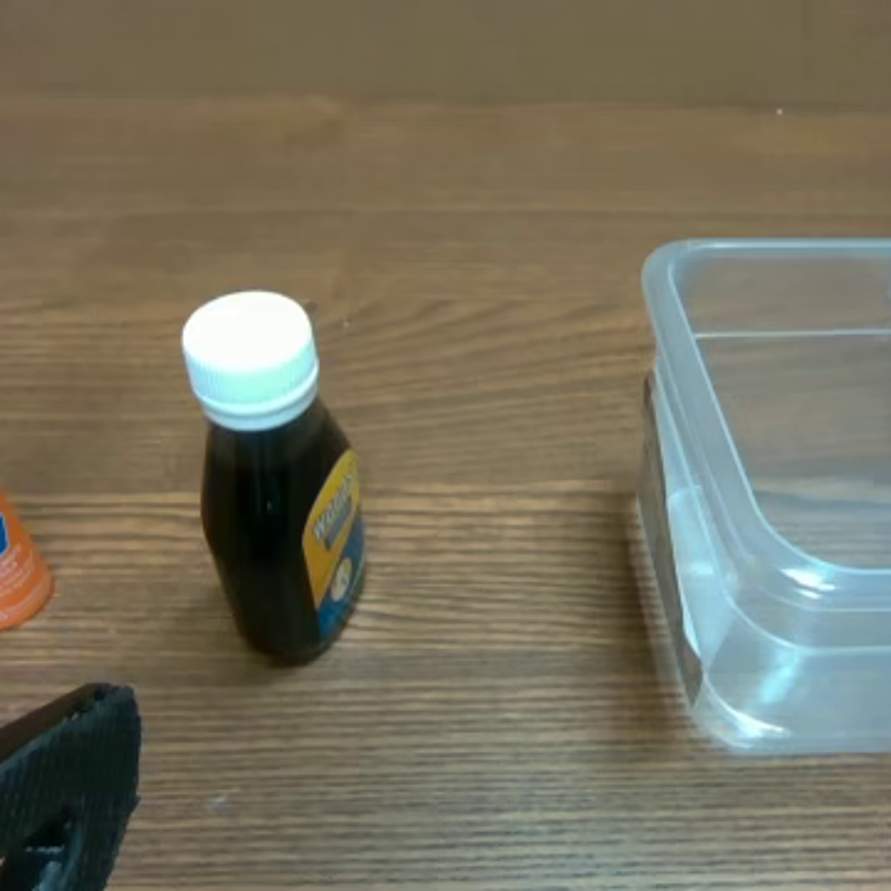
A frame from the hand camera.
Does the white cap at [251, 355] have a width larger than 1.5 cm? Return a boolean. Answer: True
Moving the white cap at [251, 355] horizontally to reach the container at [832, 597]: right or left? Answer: Right.
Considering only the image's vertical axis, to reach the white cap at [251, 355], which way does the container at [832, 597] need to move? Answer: Up.
